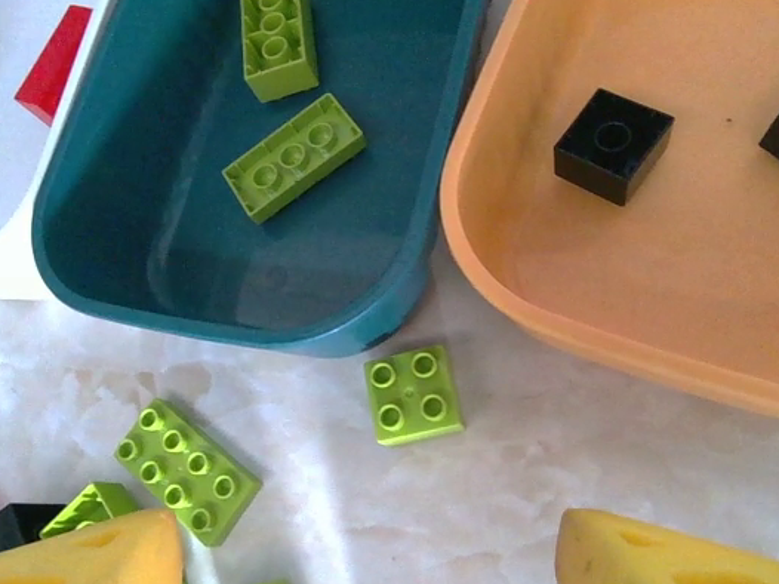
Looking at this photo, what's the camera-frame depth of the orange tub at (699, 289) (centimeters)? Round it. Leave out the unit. 22
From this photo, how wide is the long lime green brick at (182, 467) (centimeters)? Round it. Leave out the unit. 3
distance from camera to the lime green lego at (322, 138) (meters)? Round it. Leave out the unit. 0.28
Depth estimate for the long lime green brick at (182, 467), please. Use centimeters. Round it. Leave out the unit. 24
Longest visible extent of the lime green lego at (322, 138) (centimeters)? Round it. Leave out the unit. 6
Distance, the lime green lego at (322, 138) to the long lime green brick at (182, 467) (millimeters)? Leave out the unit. 161
